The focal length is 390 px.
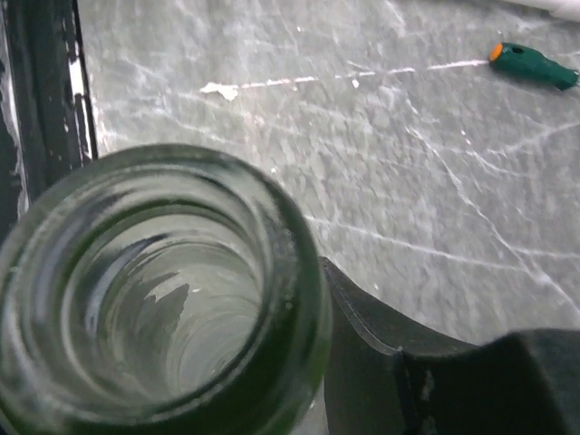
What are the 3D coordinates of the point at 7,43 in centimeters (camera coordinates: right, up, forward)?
(-25.7, 15.9, 33.5)

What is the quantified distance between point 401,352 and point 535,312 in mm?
443

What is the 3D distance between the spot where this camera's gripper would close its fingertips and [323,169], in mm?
254

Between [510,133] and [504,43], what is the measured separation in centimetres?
8.9

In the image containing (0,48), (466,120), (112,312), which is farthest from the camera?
(466,120)

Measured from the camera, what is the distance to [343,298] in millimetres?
104

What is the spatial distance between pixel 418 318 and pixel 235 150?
0.816 ft

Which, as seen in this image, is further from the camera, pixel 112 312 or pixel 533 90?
pixel 533 90

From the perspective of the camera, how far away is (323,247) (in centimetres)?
39.1

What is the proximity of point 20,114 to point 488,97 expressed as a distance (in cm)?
45.7

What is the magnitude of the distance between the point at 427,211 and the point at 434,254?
4.4cm

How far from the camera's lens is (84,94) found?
35.1 cm

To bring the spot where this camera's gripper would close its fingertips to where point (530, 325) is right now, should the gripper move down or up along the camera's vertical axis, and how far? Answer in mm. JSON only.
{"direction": "down", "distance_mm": 95}

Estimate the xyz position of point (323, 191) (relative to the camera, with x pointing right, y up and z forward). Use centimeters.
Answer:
(3.1, 2.5, 39.0)

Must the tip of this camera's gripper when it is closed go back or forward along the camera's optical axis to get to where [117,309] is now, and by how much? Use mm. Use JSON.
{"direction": "back", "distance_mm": 57}

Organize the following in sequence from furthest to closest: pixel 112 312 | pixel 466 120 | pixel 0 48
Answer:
pixel 466 120 → pixel 0 48 → pixel 112 312

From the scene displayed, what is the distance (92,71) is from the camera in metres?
0.35

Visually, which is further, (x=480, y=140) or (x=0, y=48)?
(x=480, y=140)

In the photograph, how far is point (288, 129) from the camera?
38.3 centimetres

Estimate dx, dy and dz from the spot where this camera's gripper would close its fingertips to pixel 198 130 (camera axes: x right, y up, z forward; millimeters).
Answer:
(-70, 100, 221)

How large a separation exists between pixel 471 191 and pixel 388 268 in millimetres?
117

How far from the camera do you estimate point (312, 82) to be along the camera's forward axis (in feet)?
1.27

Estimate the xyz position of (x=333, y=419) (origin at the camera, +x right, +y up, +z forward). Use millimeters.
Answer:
(12, -58, 113)

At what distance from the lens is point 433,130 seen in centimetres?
40.7

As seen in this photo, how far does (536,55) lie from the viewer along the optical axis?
39.8 centimetres

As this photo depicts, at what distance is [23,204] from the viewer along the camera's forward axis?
339mm

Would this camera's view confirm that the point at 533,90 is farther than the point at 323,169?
Yes
